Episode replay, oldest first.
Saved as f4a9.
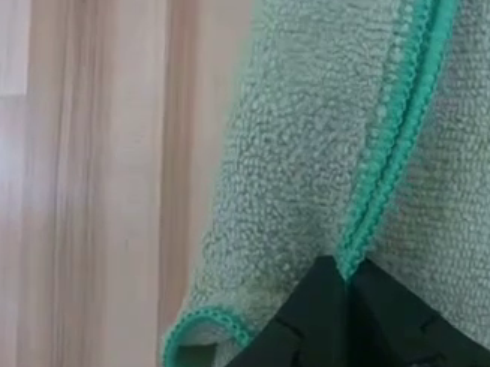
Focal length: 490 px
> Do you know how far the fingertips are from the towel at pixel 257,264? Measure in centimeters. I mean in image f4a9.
1.8 centimeters
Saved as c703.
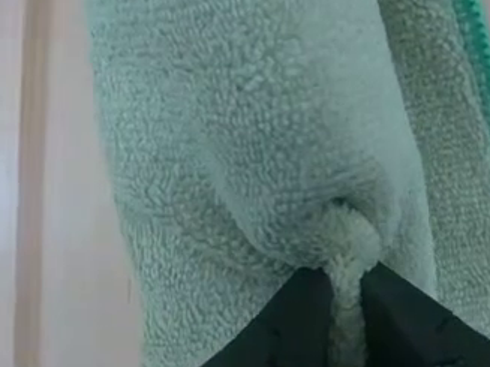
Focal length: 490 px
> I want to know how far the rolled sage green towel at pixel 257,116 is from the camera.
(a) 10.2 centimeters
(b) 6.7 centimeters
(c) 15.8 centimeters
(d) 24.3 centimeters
a
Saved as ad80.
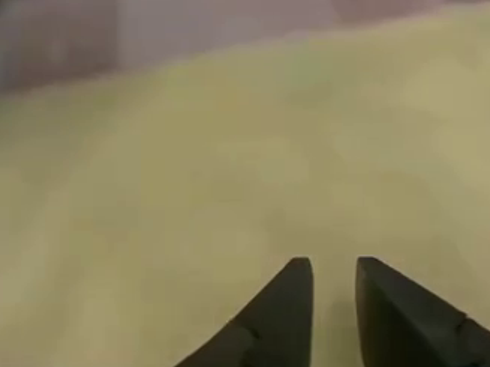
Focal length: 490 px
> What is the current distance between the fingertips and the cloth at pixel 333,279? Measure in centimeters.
2.3 centimeters
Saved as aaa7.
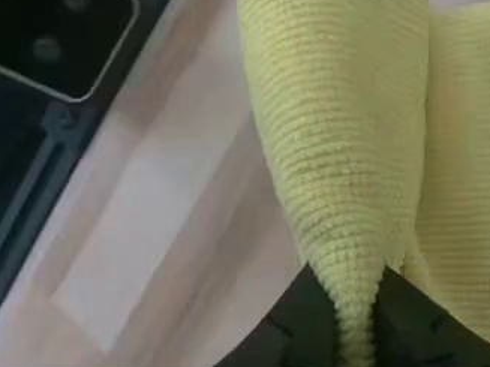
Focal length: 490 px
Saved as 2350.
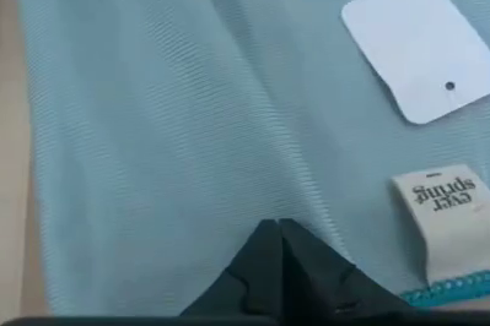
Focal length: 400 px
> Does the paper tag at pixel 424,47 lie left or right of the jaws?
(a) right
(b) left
a
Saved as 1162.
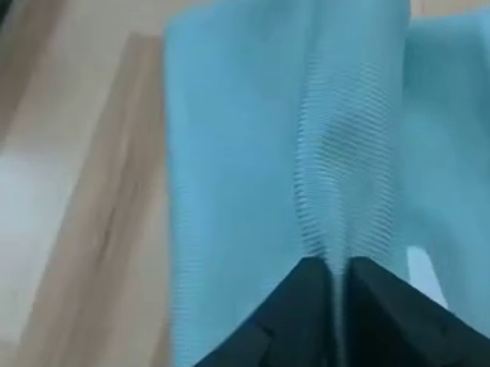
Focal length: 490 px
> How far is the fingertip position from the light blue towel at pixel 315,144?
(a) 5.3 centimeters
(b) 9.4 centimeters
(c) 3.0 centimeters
c
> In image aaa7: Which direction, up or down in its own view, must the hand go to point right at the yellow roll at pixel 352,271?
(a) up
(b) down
a
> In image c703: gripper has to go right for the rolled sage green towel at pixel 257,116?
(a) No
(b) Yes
a
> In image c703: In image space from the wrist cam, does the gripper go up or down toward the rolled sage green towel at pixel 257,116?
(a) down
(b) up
b
